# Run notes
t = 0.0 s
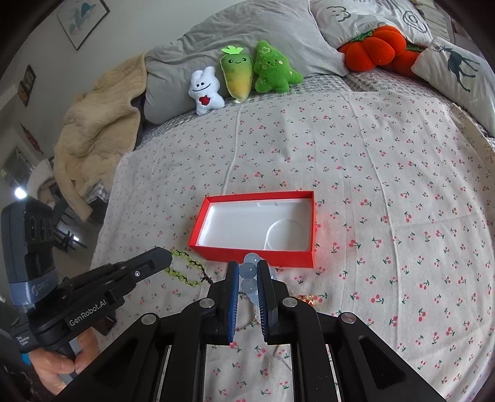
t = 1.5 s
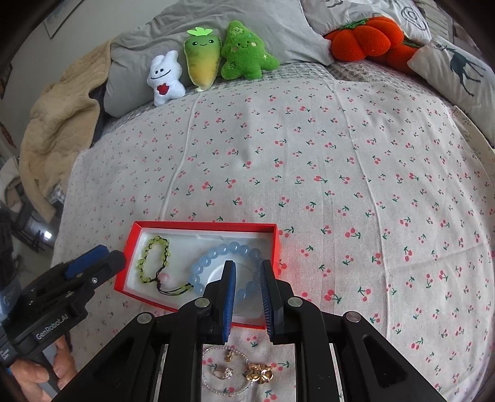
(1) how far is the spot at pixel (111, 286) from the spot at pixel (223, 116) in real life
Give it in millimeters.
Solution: 353 millimetres
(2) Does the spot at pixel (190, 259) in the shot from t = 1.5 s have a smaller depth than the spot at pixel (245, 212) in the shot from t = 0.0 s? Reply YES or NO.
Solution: YES
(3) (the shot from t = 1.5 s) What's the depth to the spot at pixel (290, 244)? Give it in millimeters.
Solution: 210 millimetres
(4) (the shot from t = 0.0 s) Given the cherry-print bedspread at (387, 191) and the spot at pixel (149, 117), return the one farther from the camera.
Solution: the spot at pixel (149, 117)
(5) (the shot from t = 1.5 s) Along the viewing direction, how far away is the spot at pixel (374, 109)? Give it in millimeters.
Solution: 261 millimetres
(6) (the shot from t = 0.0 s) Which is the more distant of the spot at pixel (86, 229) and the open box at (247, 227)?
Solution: the spot at pixel (86, 229)
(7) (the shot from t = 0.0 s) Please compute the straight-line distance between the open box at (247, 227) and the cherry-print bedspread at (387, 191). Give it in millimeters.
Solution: 237 millimetres
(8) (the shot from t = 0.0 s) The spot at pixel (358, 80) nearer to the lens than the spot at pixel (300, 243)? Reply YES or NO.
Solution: NO
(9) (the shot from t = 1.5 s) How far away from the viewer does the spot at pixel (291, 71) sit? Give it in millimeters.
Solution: 428 millimetres
